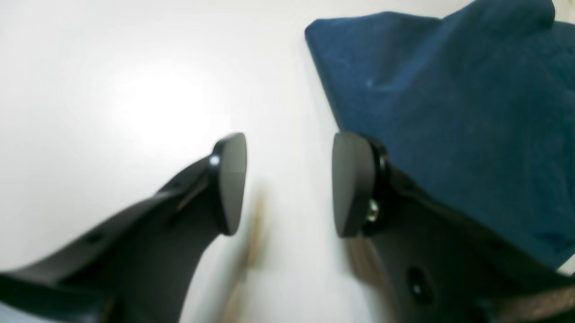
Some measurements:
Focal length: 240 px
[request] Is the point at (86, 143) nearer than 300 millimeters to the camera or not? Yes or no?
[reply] Yes.
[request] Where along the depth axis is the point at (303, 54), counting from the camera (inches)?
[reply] 6.1 inches.
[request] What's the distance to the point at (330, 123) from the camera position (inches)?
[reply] The camera is 5.8 inches from the point at (330, 123).
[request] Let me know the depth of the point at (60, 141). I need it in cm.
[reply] That's 11.6 centimeters.
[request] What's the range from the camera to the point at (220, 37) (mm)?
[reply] The point at (220, 37) sits about 145 millimeters away.
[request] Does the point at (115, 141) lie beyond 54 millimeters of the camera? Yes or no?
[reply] Yes.
